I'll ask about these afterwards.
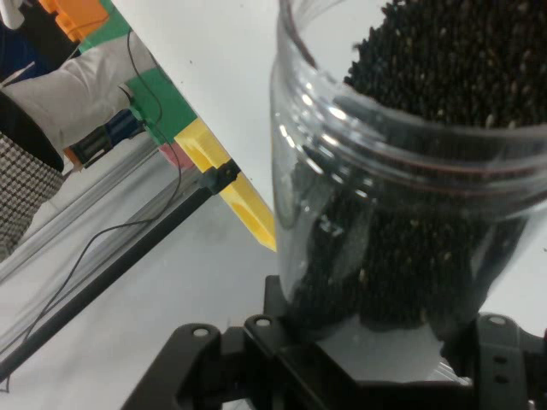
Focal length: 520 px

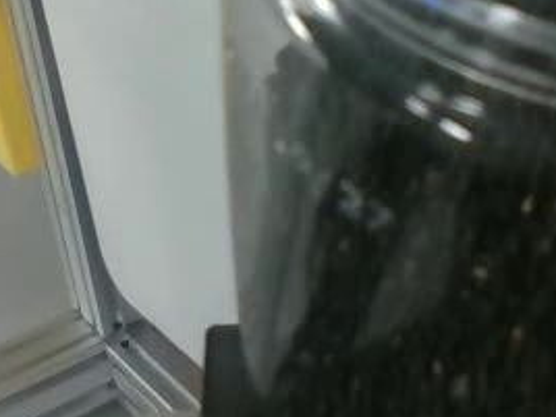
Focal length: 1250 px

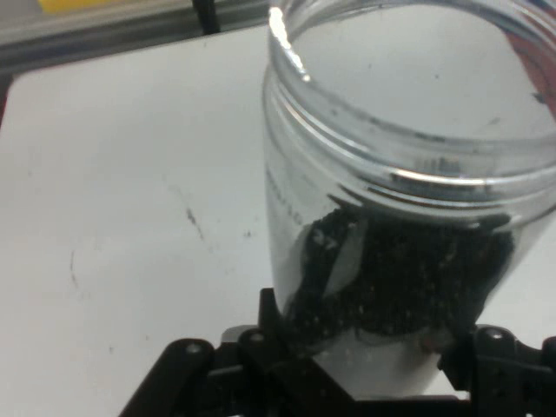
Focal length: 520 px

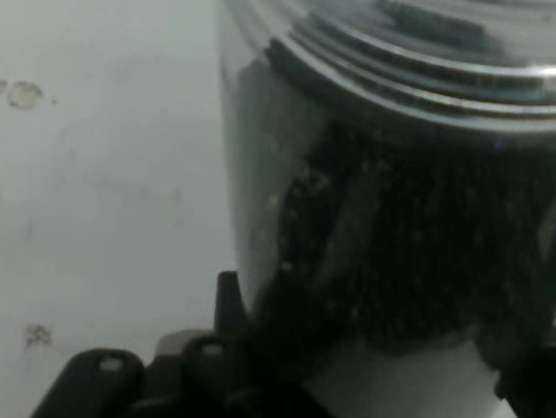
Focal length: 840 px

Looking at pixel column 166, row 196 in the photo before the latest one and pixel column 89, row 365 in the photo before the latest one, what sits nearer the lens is pixel column 89, row 365 in the photo before the latest one.
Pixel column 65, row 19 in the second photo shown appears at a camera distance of seventy centimetres.
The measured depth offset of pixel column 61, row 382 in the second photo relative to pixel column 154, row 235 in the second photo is twenty-five centimetres.
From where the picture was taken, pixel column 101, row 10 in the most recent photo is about thirty-three centimetres away.
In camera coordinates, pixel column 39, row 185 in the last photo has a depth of twenty-eight centimetres.
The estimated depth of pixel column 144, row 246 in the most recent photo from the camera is twenty-seven centimetres.
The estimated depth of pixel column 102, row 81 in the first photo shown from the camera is one hundred seventy-six centimetres.
